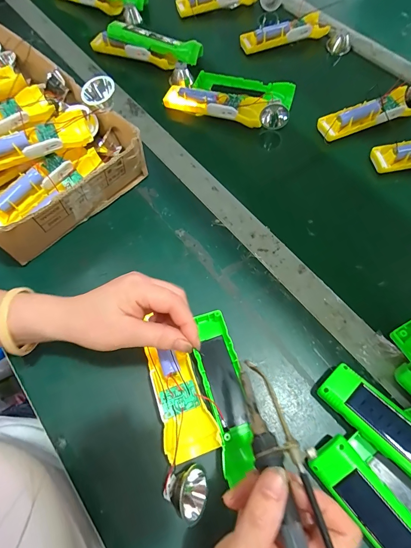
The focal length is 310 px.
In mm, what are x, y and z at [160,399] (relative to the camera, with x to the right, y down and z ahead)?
(-44, 123, 303)

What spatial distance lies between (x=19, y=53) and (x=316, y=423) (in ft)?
2.184

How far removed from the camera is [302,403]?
32.2 centimetres

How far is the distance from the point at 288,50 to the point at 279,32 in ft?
0.140

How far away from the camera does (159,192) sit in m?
0.437

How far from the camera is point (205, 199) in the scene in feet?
1.395

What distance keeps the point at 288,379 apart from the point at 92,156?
37.2 cm

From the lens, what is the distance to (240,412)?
0.309m

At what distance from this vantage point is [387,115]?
1.557ft

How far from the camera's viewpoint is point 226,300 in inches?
14.57

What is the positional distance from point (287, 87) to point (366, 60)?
217 mm

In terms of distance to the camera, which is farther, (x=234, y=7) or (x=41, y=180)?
(x=234, y=7)

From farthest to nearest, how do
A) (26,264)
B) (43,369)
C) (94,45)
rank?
(94,45)
(26,264)
(43,369)

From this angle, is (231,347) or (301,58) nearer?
(231,347)

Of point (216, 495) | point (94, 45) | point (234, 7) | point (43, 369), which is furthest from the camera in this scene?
point (234, 7)

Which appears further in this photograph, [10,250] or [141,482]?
[10,250]

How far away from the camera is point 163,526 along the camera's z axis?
0.928ft

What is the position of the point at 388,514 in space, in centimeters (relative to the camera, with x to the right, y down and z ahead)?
(15.6, 20.4, 26.4)

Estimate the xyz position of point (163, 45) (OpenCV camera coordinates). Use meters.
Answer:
(-0.072, -0.394, 0.537)

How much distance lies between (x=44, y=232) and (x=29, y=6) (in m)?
0.606

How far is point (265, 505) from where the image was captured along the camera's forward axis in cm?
19.0

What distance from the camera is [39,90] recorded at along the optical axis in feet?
1.448

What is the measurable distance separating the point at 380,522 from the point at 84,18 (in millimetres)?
965
